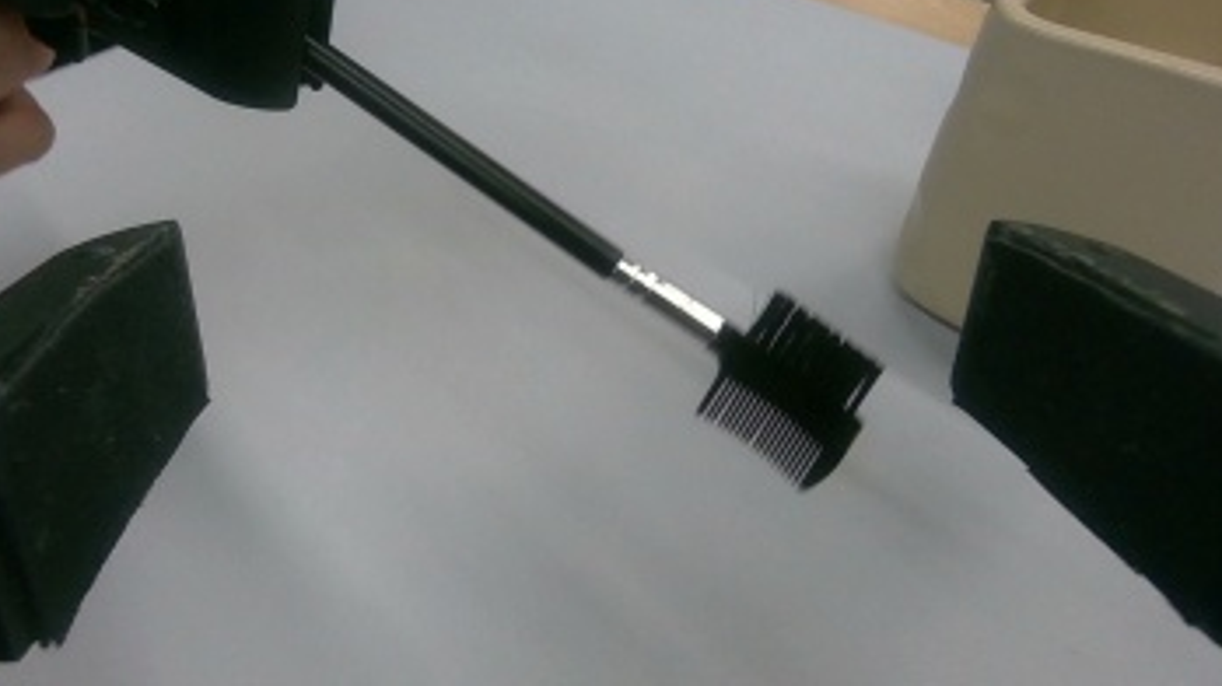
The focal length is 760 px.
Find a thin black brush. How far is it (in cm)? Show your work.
Position in the image: (796, 379)
Endpoints: (314, 43), (852, 434)
Apparent span = √((852 − 314)² + (434 − 43)²) = 665 px
Actual span ≈ 11.0 cm
Distance = focal length × actual span / apparent span = 760 × 11.0 / 665 = 12.6 cm
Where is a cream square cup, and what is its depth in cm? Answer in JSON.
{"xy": [1101, 141], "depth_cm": 18.8}
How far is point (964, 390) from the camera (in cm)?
8.2
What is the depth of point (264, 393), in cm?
25.4
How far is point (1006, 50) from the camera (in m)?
0.194
